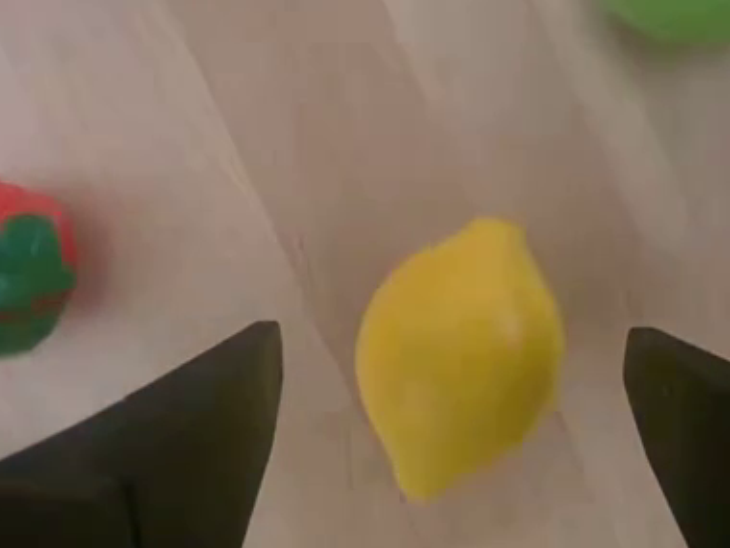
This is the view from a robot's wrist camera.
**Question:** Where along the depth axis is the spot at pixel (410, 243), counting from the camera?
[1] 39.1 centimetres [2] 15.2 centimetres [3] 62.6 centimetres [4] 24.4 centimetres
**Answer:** 2

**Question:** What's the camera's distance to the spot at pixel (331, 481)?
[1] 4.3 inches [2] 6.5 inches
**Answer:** 2

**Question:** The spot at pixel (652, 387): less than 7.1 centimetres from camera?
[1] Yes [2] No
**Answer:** 2

